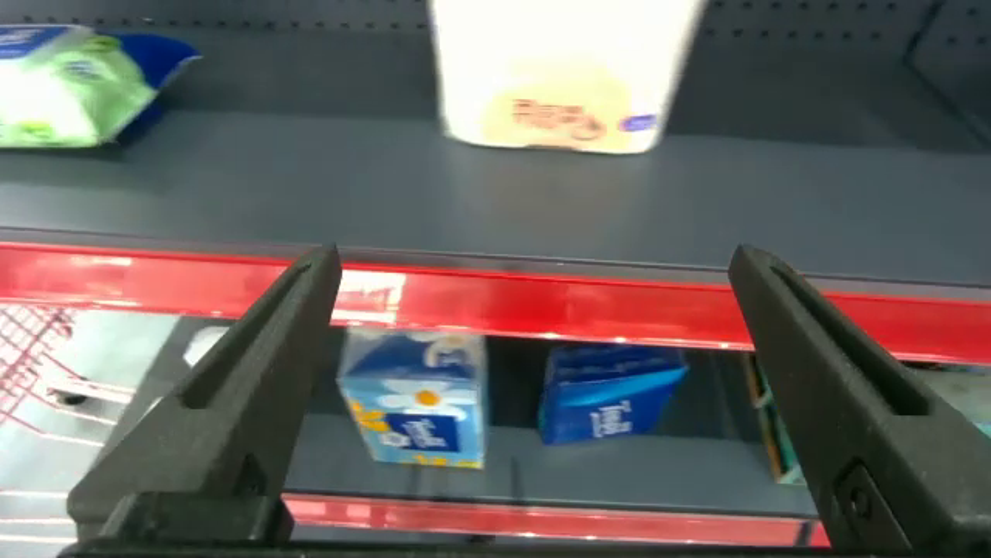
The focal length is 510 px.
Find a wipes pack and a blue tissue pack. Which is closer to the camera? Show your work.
Wipes pack: at (84, 78), depth ≈ 33.5 cm
Blue tissue pack: at (610, 382), depth ≈ 52.5 cm
Comparison: 33.5 < 52.5
Closer to the camera: wipes pack
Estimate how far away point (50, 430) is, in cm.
111.0
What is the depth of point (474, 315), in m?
0.30
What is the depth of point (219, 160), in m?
0.36
